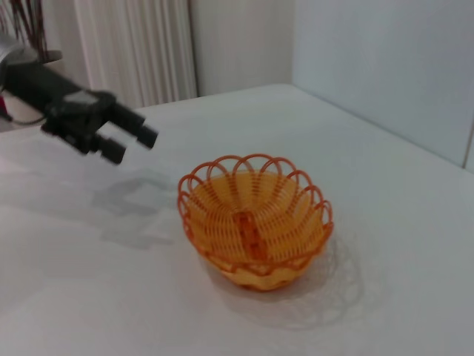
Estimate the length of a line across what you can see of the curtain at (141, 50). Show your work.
Physical size ~ 39.1 cm
Edge pixels: (83, 55), (191, 46)
Size in the image = sqrt((191 - 83)**2 + (55 - 46)**2) = 108 px
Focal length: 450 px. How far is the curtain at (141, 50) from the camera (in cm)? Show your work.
Distance = focal length * physical size / size in the image = 450 * 39.1 / 108 = 162.9 cm
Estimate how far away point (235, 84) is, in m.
1.413
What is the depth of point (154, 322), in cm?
32.6
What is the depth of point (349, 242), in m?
0.398
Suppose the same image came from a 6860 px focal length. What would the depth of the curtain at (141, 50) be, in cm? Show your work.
Distance = focal length * physical size / size in the image = 6860 * 39.1 / 108 = 2483.6 cm
